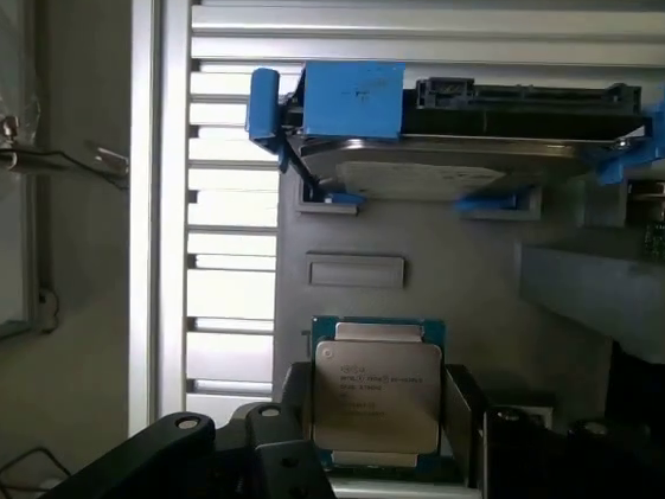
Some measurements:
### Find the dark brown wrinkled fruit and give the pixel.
I can't find the dark brown wrinkled fruit in this picture.

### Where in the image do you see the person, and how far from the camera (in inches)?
This photo doesn't show any person.

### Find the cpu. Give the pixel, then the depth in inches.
x=377, y=396, 6 inches

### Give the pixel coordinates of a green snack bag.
I don't see the green snack bag anywhere in the frame.

